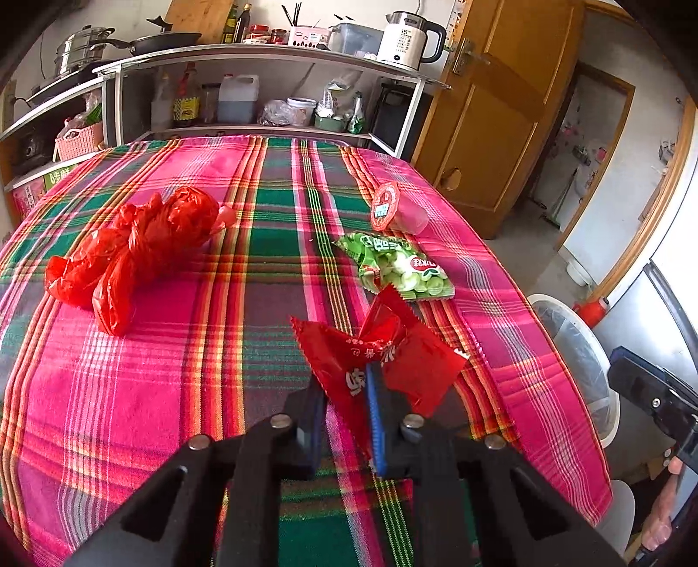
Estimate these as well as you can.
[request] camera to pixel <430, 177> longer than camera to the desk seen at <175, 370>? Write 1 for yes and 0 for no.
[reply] 1
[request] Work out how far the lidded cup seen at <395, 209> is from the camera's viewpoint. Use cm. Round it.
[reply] Approximately 20 cm.
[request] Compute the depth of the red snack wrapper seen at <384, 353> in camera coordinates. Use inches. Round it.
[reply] About 4 in.
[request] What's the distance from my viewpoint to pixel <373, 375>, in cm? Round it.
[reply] Estimated at 10 cm.
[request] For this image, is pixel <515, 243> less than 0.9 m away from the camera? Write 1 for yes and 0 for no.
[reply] 0
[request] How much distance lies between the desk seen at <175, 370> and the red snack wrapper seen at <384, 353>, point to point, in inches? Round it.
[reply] Somewhere around 4 in.
